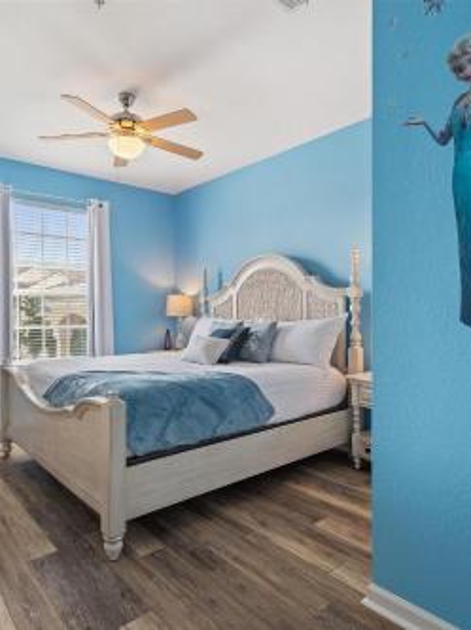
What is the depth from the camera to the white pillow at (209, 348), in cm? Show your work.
Edge pixels: (185, 347), (224, 353)
Physical size across the view ~ 31.8 cm
Size in the image = sqrt((224 - 185)**2 + (353 - 347)**2) = 39 px
Focal length ~ 410 px
Depth = focal length * physical size / size in the image = 410 * 31.8 / 39 = 334.3 cm
